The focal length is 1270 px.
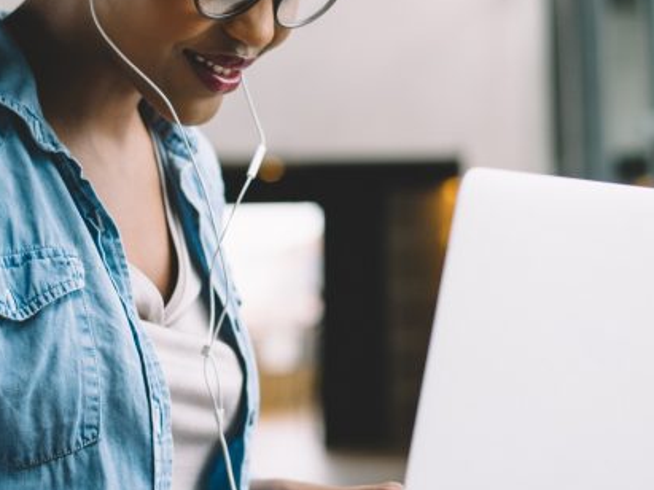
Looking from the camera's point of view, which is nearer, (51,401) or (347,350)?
(51,401)

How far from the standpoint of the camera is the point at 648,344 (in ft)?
3.07

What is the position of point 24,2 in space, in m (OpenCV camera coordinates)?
(-0.28, -0.22, 1.13)

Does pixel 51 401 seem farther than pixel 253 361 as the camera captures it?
No

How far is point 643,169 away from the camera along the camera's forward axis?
5.01 metres

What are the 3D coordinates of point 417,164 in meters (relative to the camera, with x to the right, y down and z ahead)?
(0.46, -0.42, 6.60)

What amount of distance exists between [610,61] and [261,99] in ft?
4.78

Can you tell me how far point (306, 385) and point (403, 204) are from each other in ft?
7.76

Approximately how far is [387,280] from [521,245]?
1029 centimetres

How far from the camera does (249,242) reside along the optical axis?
1000 cm

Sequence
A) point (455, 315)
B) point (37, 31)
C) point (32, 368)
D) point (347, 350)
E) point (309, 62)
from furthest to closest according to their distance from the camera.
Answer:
point (347, 350)
point (309, 62)
point (37, 31)
point (32, 368)
point (455, 315)

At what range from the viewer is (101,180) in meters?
1.12

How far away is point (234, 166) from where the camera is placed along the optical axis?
5.95m

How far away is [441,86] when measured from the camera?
5318mm

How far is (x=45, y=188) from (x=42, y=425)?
194 millimetres

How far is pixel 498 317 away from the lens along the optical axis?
79cm

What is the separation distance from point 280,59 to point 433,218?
5.85 meters

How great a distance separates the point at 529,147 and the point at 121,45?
4.82m

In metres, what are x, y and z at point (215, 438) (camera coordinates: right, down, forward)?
(-0.10, 0.17, 1.14)

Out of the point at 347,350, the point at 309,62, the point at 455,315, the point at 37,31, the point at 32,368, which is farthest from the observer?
the point at 347,350

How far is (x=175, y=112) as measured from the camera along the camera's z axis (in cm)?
110

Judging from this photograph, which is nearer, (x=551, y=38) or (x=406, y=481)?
(x=406, y=481)

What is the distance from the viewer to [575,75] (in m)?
5.61
